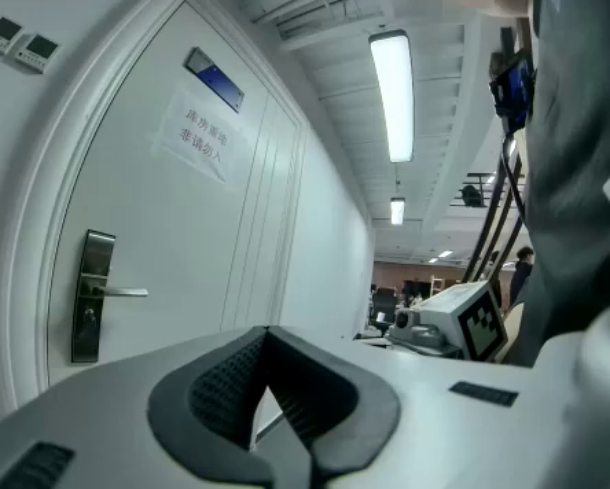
Question: From the camera, how far is the spot at (235, 55)?
Answer: approximately 65 cm

Question: Please tell me whether the spot at (114, 220) or the spot at (410, 272) is farther from the camera.
Answer: the spot at (410, 272)

Question: How far from the camera would you say the spot at (272, 202) is?
Answer: approximately 99 cm

Question: 20 cm — is the spot at (177, 241) closer than that to the camera? Write 1 for yes and 0 for no.
Answer: 0

Question: Estimate the distance between the camera and the spot at (73, 175).
Answer: approximately 26 cm

Question: Is the separation between the spot at (91, 247) and the camera under 20 cm? Write 1 for yes and 0 for no.
Answer: 0

